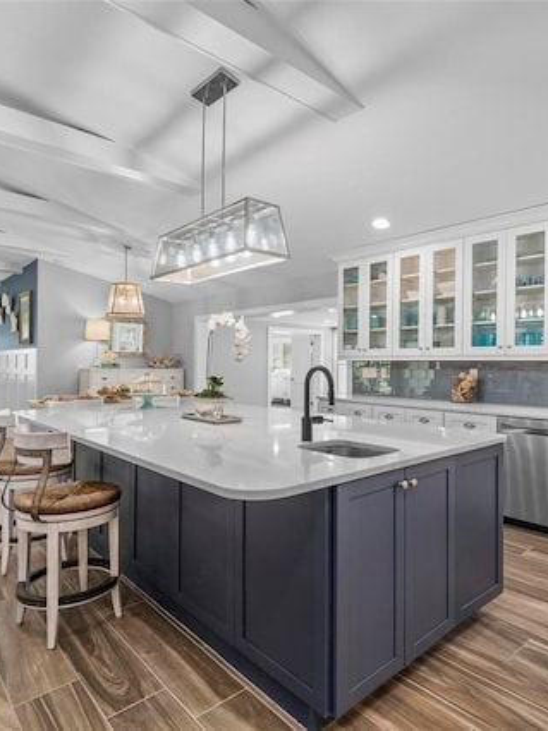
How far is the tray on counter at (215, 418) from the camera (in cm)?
293.0
